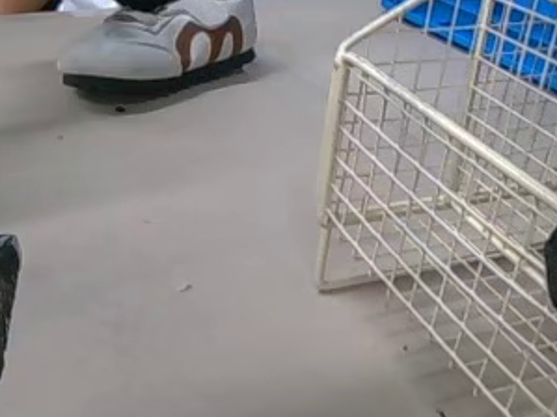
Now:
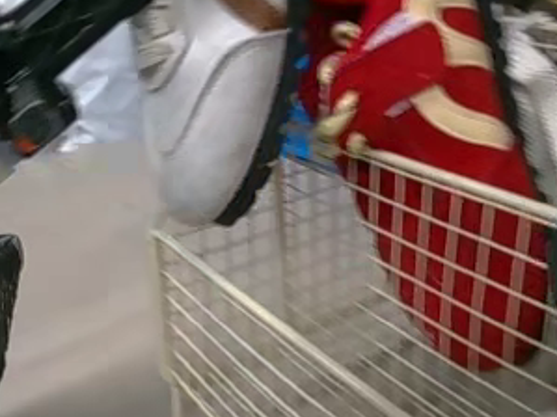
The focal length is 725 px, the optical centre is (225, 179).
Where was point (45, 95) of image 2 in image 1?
moved
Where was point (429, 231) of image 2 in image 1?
out of view
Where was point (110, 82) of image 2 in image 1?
out of view
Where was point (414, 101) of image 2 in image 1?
out of view
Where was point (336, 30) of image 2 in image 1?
out of view
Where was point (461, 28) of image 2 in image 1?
out of view
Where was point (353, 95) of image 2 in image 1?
out of view
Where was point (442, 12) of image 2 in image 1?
out of view
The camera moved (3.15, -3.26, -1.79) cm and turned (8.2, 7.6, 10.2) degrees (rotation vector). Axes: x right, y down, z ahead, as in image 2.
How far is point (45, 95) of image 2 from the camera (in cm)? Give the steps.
In image 1: it moved, so can't triangulate
Estimated depth ~ 25.4 cm
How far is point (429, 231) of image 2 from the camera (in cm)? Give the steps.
In image 1: out of view, so can't triangulate
Estimated depth ~ 24.8 cm
